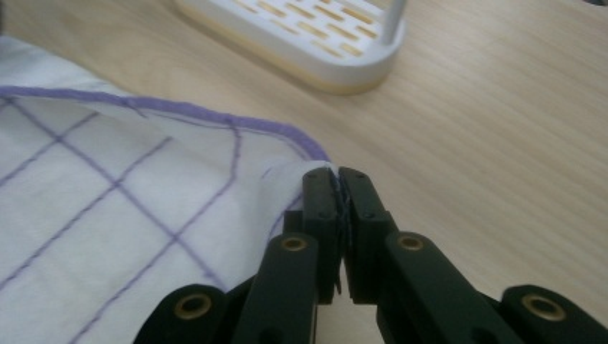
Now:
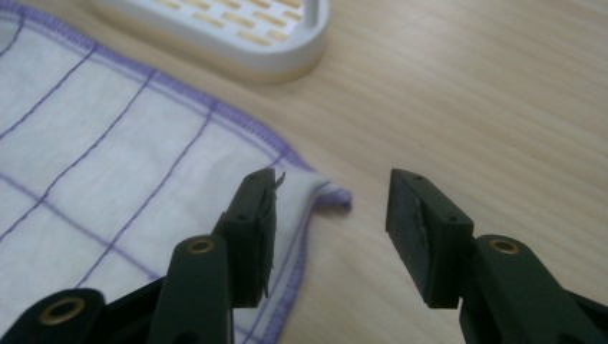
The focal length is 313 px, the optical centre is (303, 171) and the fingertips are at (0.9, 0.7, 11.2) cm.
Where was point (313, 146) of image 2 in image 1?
[376, 161]
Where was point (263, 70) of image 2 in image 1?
[332, 81]
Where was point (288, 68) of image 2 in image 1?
[357, 81]
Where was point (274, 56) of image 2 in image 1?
[346, 69]
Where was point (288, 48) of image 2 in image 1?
[361, 63]
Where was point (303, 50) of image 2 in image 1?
[375, 67]
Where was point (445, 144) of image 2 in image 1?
[507, 172]
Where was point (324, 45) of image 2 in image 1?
[393, 63]
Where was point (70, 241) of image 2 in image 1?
[140, 227]
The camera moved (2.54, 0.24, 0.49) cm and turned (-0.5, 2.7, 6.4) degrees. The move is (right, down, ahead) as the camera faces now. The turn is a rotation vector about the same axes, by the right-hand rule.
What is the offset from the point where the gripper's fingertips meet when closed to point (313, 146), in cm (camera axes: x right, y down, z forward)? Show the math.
Same point in image 1: (376, 161)
Lens distortion: small
Corrected for the turn = (376, 161) rotated by (0.5, -2.7, -6.4) degrees = (359, 151)
Parallax in x = 359 − 313 = 46 px
Pixels from centre = 359 − 303 = 56 px
Depth = (focal length × move right − pixels from centre × move ahead) / parallax = (313 × 2.54 − 56 × 0.49) / 46 = (795.02 − 27.44) / 46 = 767.58 / 46 = 16.7 cm
Right of the camera = (x − centre x) × depth / focal length = (313 − 303) × 16.7 / 313 = 0.5 cm
Down from the camera = (y − centre y) × depth / focal length = (146 − 171) × 16.7 / 313 = -1.3 cm
Offset = (right, down, depth) − fingertips = (0.5, -1.3, 16.7) − (0.9, 0.7, 11.2) = (-0.4, -2.0, 5.5) cm
Would the fingertips close on that exact spot? no
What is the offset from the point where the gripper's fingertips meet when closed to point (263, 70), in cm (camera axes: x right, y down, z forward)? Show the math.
Same point in image 1: (332, 81)
Lens distortion: small
Corrected for the turn = (332, 81) rotated by (0.5, -2.7, -6.4) degrees = (307, 76)
Parallax in x = 307 − 263 = 44 px
Pixels from centre = 307 − 303 = 4 px
Depth = (focal length × move right − pixels from centre × move ahead) / parallax = (313 × 2.54 − 4 × 0.49) / 44 = (795.02 − 1.96) / 44 = 793.06 / 44 = 18.0 cm
Right of the camera = (x − centre x) × depth / focal length = (263 − 303) × 18.0 / 313 = -2.3 cm
Down from the camera = (y − centre y) × depth / focal length = (70 − 171) × 18.0 / 313 = -5.8 cm
Offset = (right, down, depth) − fingertips = (-2.3, -5.8, 18.0) − (0.9, 0.7, 11.2) = (-3.2, -6.5, 6.8) cm
Would the fingertips close on that exact spot? no
